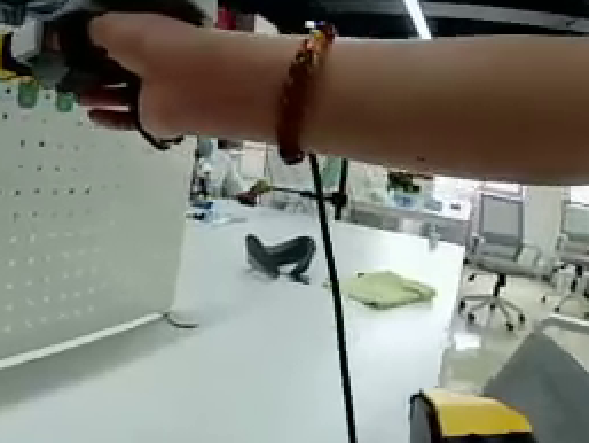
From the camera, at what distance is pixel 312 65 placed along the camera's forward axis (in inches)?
8.18

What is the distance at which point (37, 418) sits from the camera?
0.388m

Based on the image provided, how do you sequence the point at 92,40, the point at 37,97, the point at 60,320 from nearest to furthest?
the point at 92,40 → the point at 37,97 → the point at 60,320

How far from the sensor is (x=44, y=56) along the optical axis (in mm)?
259

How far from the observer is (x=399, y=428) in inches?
20.69

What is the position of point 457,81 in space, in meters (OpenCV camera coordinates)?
(0.075, -0.057, 0.200)

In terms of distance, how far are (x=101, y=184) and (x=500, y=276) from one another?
3924 millimetres

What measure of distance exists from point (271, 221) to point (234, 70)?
1.699m

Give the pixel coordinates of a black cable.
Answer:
(342, 352)

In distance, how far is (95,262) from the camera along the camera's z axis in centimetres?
56.8

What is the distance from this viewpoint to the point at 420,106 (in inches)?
8.02

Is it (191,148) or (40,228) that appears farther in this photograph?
(191,148)

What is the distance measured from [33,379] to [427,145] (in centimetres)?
46.1

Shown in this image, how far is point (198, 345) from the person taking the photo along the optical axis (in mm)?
658

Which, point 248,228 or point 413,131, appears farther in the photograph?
point 248,228

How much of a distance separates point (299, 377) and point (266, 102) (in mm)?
479

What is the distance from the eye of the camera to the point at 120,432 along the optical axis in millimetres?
412

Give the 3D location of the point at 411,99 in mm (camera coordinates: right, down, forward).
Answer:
(53, -50, 204)
